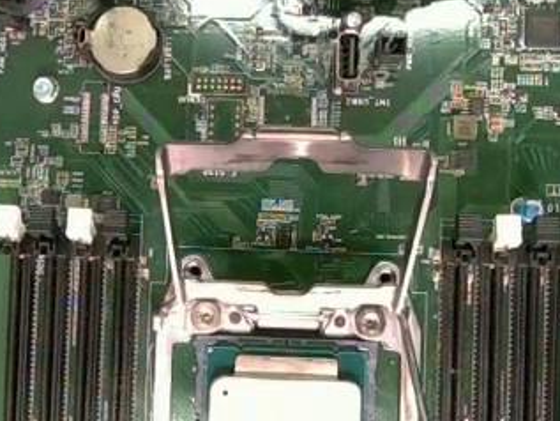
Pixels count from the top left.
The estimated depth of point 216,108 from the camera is 20.6cm.
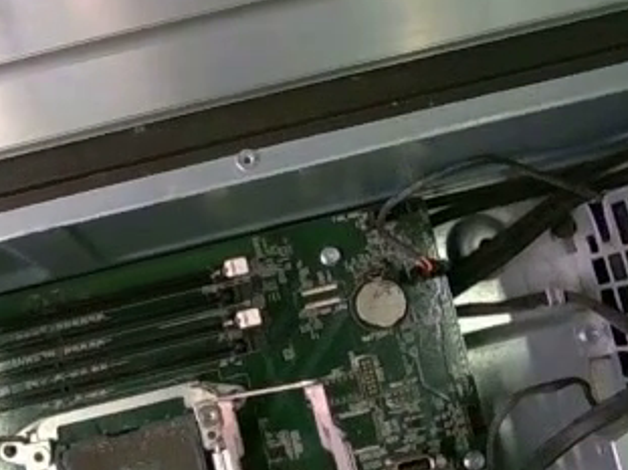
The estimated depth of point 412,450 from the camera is 32.6cm.
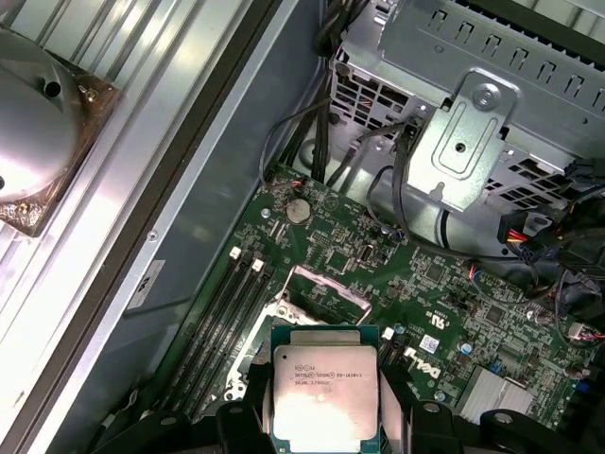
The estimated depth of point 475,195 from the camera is 22.9cm.
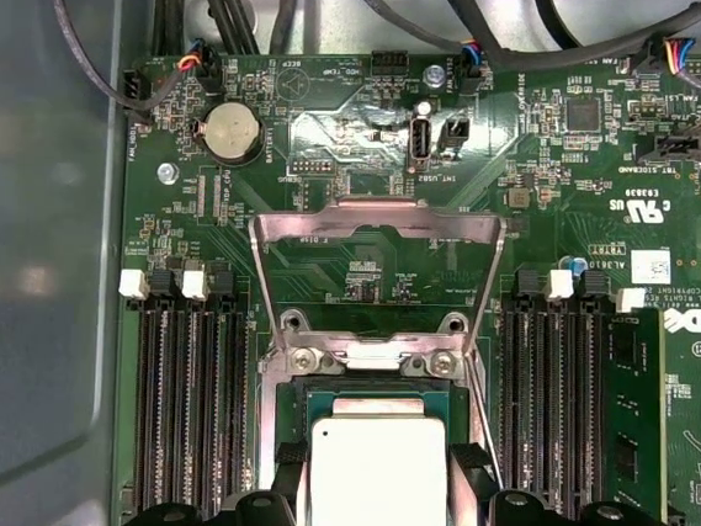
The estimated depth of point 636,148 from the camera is 16.8cm.
